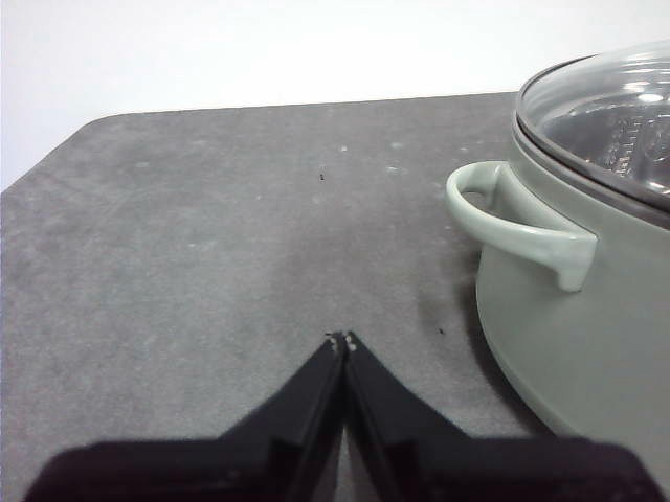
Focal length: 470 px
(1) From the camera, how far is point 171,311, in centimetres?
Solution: 33.2 cm.
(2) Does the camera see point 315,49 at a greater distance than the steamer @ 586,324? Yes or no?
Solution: Yes.
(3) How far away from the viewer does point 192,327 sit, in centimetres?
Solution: 31.6 cm.
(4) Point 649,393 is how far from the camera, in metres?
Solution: 0.173 m.
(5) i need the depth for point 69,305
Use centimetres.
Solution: 34.1 cm.
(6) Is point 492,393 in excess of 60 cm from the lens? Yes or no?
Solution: No.
